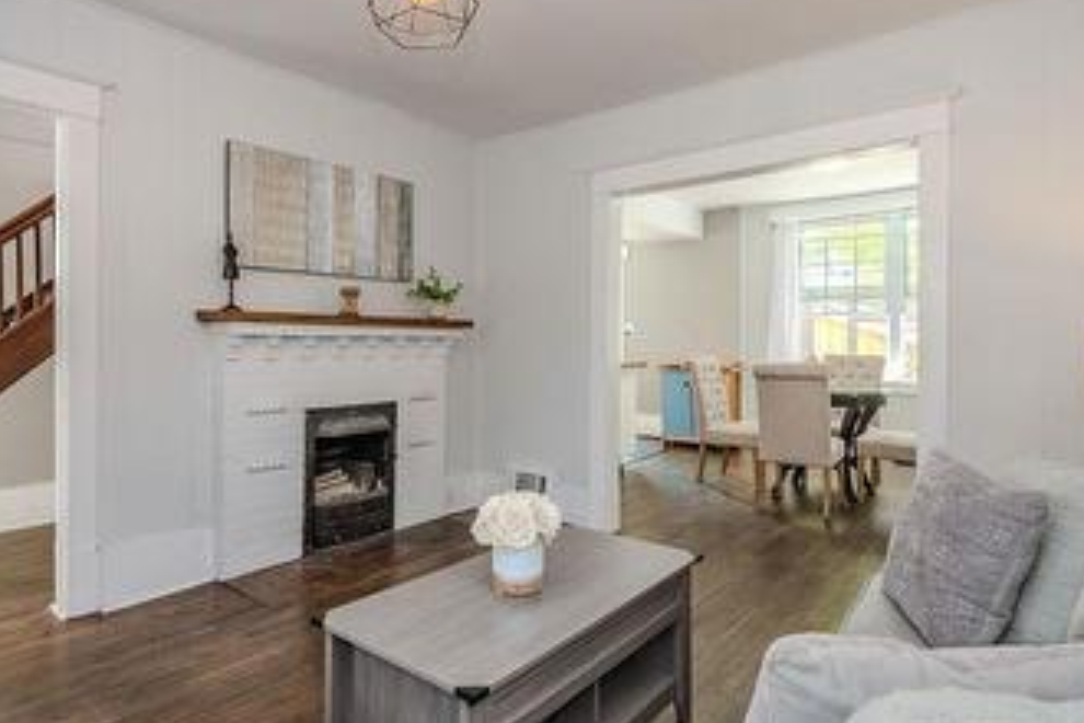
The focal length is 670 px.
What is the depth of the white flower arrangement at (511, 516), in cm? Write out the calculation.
Opposite edges: (473, 520), (563, 520)
True span ≈ 24.2 cm
Span in the image = 563 − 473 = 90 px
Depth = focal length × true span / span in the image = 670 × 24.2 / 90 = 180.2 cm
